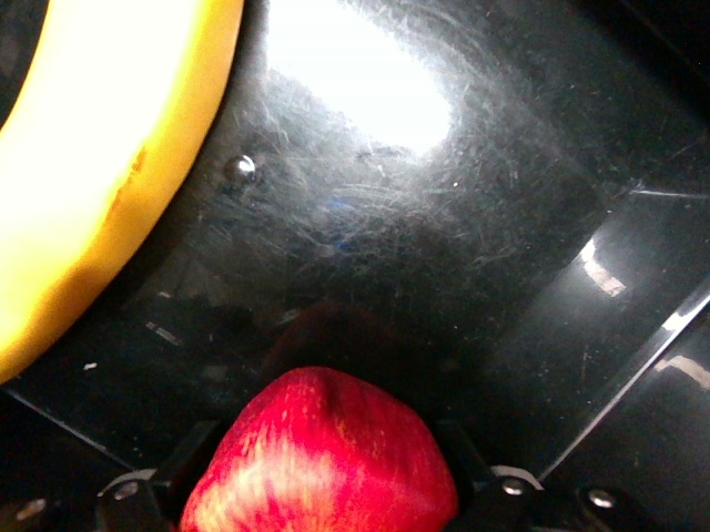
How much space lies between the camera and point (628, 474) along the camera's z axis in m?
0.149

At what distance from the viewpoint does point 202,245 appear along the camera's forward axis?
137 mm

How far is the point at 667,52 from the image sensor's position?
124 millimetres

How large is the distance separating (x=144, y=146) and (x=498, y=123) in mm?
99

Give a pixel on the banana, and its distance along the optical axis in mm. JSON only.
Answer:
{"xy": [101, 167], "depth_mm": 99}

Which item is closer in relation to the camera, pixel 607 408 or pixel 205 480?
pixel 205 480

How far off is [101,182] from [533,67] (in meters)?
0.122

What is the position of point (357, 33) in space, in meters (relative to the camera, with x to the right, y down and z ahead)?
(0.000, -0.068, 0.122)

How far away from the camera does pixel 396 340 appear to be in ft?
0.472

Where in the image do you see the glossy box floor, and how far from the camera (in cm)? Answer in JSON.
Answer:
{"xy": [444, 277], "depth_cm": 13.9}

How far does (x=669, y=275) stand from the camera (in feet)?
0.453

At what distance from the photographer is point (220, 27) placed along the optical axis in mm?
101

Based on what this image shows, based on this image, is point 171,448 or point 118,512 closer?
point 118,512

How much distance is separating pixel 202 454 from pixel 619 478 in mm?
142

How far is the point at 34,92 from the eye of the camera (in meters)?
0.096

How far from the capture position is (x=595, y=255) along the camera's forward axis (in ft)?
0.452

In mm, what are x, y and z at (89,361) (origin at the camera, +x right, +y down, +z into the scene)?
(-92, 31, 145)

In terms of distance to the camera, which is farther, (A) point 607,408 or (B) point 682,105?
(A) point 607,408

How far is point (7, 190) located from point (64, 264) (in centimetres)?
2.1
